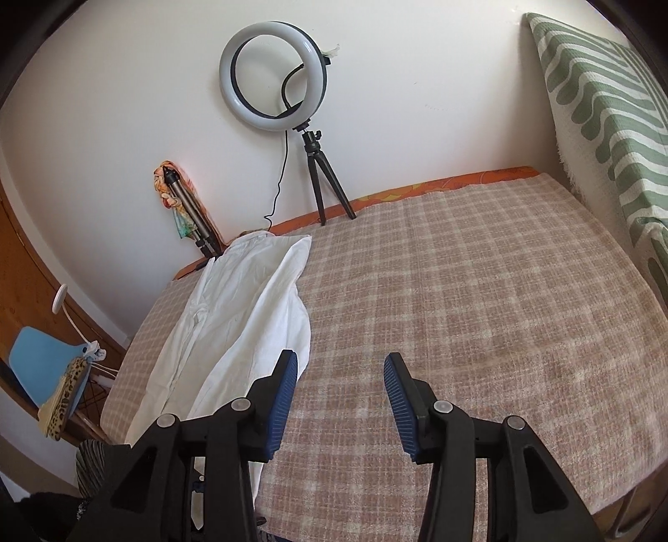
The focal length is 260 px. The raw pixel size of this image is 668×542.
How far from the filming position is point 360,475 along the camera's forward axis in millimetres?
188

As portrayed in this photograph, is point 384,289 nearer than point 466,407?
No

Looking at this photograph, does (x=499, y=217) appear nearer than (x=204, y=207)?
Yes

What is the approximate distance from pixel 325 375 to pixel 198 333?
289 millimetres

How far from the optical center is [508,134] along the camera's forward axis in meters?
0.395

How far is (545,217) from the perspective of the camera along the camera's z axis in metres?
0.300

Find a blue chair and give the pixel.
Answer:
[41,367]

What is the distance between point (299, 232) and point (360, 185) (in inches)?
6.98

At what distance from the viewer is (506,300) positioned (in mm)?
249

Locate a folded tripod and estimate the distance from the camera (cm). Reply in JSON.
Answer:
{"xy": [194, 212], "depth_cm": 58.7}

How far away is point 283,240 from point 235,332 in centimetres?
23.6

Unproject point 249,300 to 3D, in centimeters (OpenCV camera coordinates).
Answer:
(-15.5, 2.0, 43.8)

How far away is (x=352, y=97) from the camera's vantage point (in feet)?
1.341

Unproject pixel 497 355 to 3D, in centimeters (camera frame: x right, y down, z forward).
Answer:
(15.8, 6.6, 21.3)

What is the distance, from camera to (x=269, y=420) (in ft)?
0.234

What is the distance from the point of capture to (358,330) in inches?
12.15

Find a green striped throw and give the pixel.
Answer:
[605,96]

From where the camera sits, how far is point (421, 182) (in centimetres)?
52.8

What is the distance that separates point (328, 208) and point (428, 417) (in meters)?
0.578

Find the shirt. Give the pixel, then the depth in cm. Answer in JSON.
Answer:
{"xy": [246, 325], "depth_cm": 36.3}

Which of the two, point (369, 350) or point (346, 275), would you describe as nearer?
point (369, 350)
